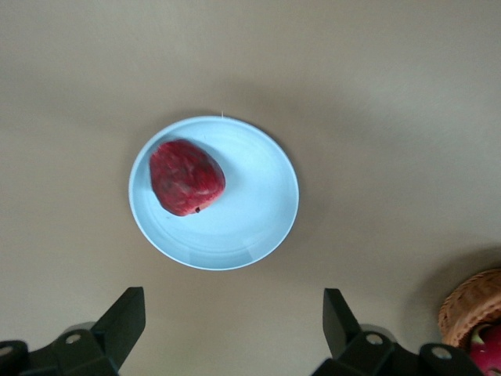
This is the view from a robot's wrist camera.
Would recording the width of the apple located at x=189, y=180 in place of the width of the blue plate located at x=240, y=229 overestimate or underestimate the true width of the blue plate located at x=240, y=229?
underestimate
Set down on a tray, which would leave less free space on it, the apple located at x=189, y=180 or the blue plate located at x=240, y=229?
the blue plate
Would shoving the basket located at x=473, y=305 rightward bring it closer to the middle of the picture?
no
